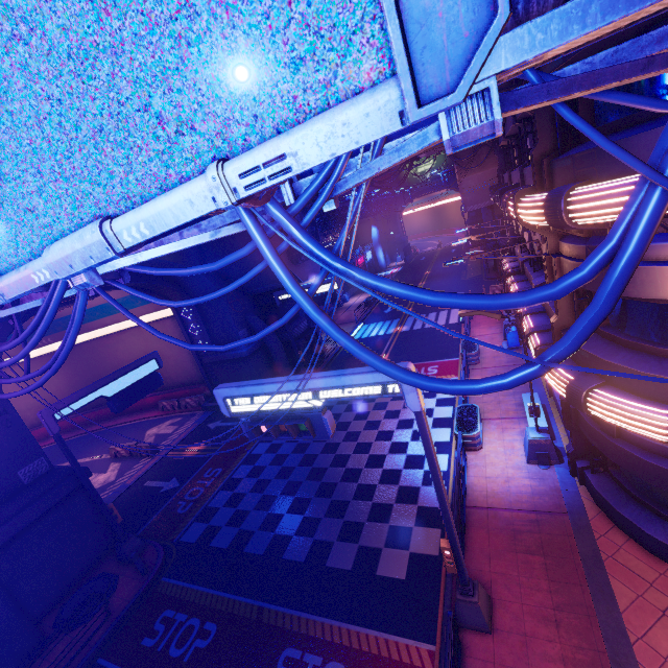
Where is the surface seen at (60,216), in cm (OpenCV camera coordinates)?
(-262, -112, 319)

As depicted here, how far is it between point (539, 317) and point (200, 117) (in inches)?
538

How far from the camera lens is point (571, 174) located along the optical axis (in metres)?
7.28

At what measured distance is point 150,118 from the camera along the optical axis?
94.8 inches

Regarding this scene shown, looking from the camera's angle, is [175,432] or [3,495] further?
[175,432]

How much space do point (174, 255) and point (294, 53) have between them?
21.8 metres

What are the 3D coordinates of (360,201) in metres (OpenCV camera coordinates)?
(0.36, -1.78, 4.49)

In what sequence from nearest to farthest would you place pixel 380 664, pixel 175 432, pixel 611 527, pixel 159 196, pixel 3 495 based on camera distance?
pixel 159 196 < pixel 380 664 < pixel 611 527 < pixel 3 495 < pixel 175 432

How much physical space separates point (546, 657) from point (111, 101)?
12071 millimetres

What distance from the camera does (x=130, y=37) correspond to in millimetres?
2156

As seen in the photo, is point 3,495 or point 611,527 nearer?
point 611,527

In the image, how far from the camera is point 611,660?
7.11 m

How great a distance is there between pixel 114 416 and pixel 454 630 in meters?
33.7

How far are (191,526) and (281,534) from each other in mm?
4875

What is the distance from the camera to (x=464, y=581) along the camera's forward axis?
8250mm

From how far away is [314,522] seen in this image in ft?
43.3

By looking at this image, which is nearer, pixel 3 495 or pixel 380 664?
pixel 380 664

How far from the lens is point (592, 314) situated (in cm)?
339

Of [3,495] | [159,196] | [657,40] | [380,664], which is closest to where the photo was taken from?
[159,196]

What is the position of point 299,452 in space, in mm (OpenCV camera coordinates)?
(-1871, 6340, 17875)

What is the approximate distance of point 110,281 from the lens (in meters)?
6.55

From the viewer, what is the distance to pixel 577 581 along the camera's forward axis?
8594 mm

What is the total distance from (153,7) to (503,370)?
20.4 metres
